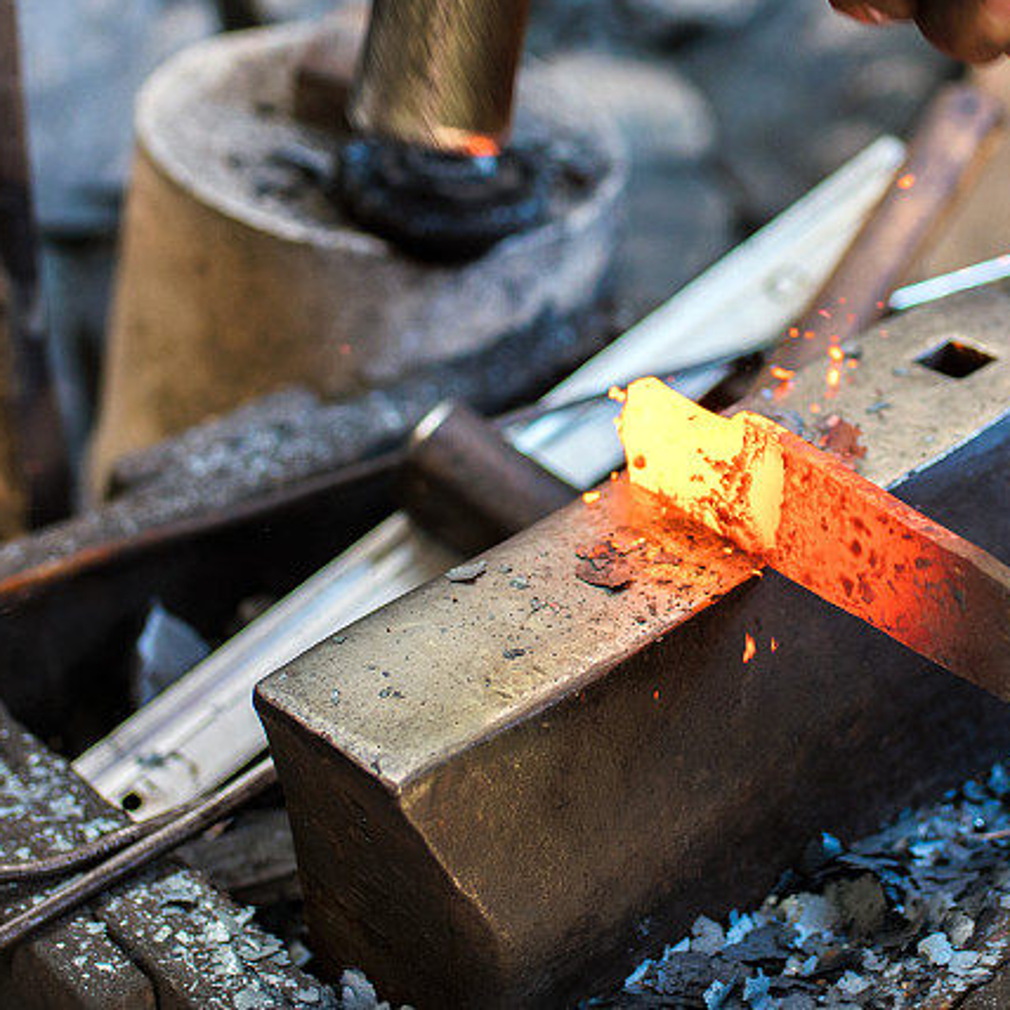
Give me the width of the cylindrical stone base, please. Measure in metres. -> 0.24
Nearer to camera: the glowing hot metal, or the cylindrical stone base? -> glowing hot metal
